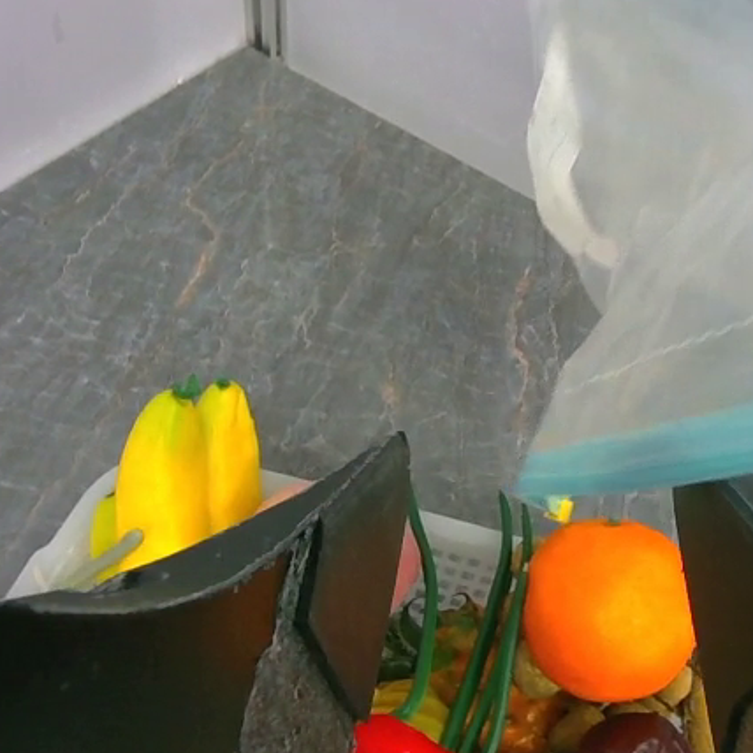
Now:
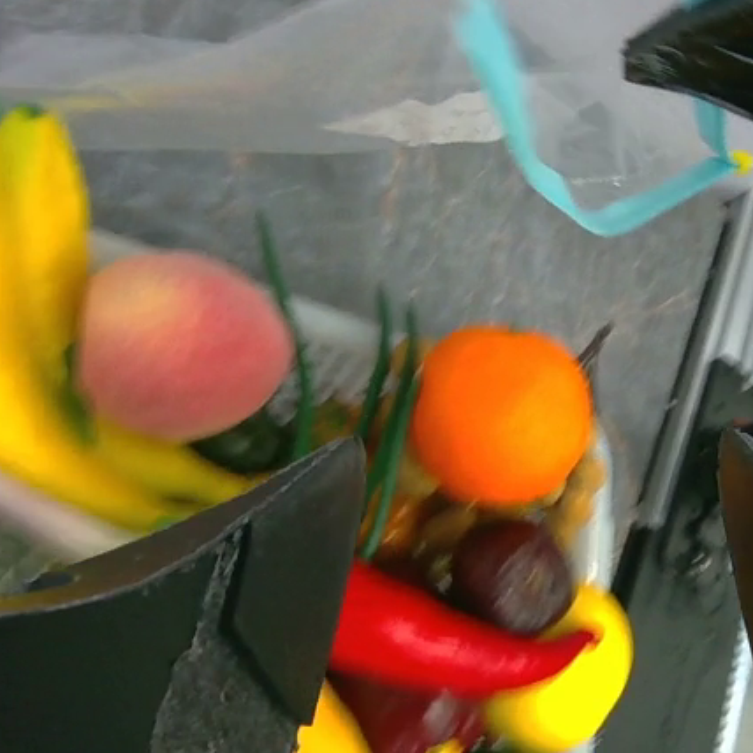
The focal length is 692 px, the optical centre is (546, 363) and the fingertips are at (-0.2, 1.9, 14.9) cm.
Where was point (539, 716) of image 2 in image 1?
out of view
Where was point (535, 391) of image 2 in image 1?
[633, 578]
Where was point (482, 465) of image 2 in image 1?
[585, 658]
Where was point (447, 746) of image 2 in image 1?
out of view
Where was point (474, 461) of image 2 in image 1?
[575, 655]
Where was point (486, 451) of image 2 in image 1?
[587, 643]
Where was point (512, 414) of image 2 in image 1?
[611, 603]
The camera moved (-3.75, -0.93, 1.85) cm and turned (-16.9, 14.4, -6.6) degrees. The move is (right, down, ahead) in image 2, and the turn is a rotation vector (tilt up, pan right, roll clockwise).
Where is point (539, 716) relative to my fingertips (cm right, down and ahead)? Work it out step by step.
Match in image 1: out of view, so can't triangulate
Depth by eye ≈ 29.2 cm
Right of the camera ≈ -0.3 cm
Down from the camera ≈ 15.1 cm
From the fingertips = (right, down, depth) - fingertips = (-0.3, 15.1, 29.2) - (-0.2, 1.9, 14.9) = (-0.1, 13.2, 14.3) cm
Between the fingers? no
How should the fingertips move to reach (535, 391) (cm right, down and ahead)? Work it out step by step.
Match in image 1: (633, 578)
Lens distortion: small
Corrected for the turn = (633, 578) rotated by (16.9, -14.4, 6.6) degrees = (445, 365)
Parallax in x = 445 - 535 = -90 px
Pixels from centre = 445 - 546 = -101 px
Depth = (focal length * move right - pixels from centre * move ahead) / parallax = (692 * (-3.75) - (-101) * 1.85) / (-90) = (-2595 - (-186.85)) / (-90) = -2408.15 / (-90) = 26.8 cm
Right of the camera = (x - centre x) * depth / focal length = (535 - 546) * 26.8 / 692 = -0.4 cm
Down from the camera = (y - centre y) * depth / focal length = (391 - 363) * 26.8 / 692 = 1.1 cm
From the fingertips = (right, down, depth) - fingertips = (-0.4, 1.1, 26.8) - (-0.2, 1.9, 14.9) = (-0.2, -0.8, 11.9) cm
Between the fingers? no
